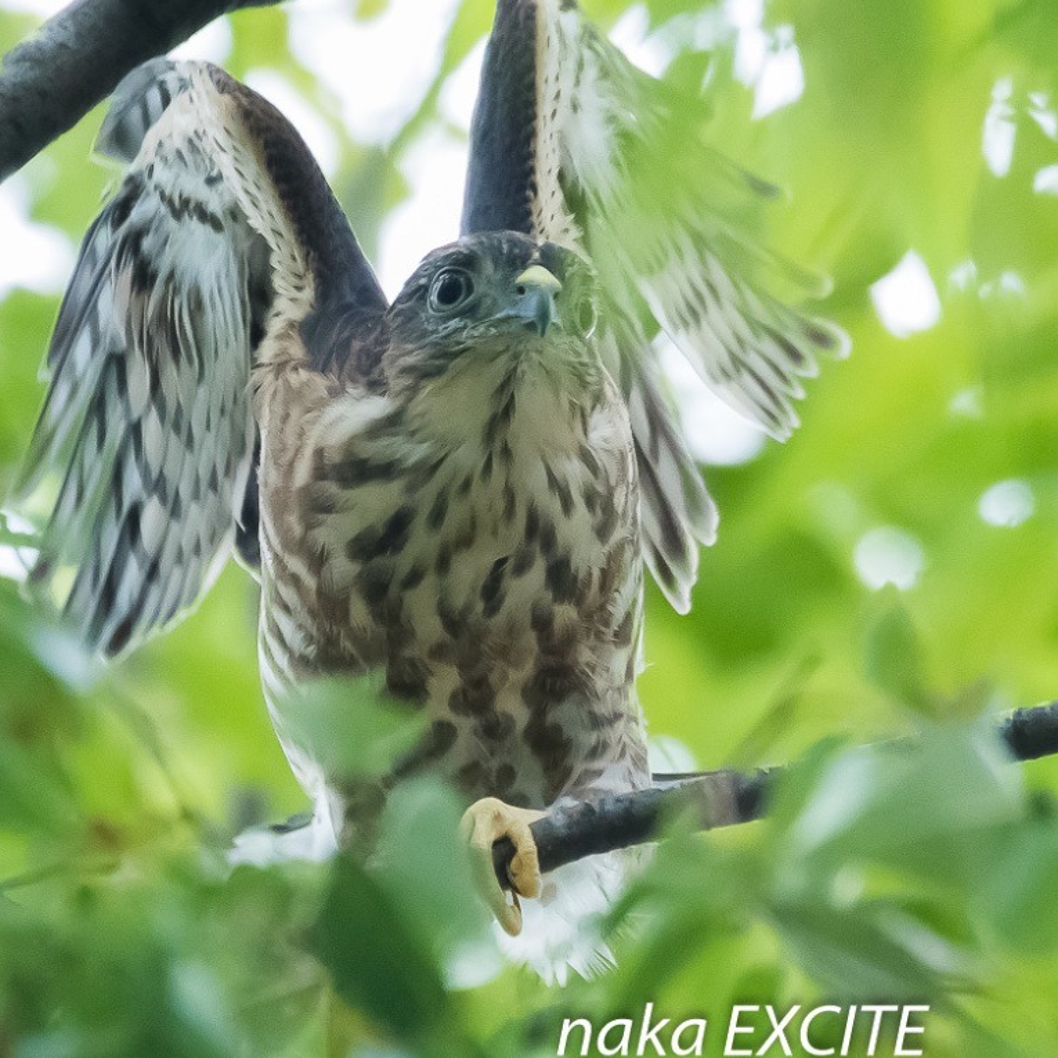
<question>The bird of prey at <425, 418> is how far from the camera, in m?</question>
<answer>0.464 metres</answer>
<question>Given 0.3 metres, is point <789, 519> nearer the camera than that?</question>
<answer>Nope</answer>
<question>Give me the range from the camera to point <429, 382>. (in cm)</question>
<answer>46.3 centimetres</answer>
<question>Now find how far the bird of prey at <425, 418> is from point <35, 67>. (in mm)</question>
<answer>103 millimetres</answer>
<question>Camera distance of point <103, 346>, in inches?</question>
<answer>20.2 inches</answer>
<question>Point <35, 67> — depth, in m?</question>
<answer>0.404 metres</answer>
